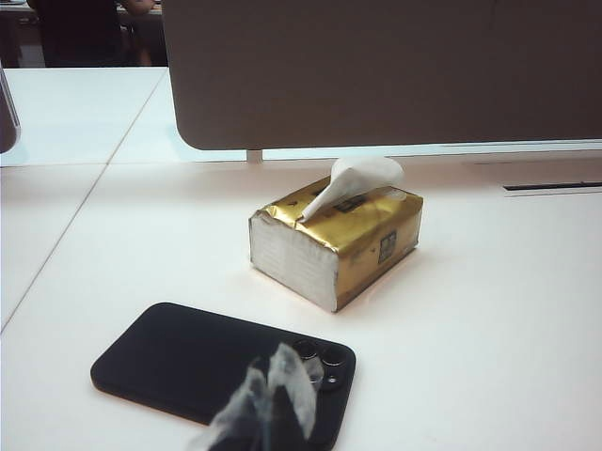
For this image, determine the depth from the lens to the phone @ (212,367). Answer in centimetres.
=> 27.6
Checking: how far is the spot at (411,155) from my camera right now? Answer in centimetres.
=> 65.5
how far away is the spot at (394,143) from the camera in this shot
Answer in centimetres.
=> 63.1
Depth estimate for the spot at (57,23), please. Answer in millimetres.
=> 2443
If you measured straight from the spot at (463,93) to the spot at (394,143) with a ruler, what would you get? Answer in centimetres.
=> 11.5
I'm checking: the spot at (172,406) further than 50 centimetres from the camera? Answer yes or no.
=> No
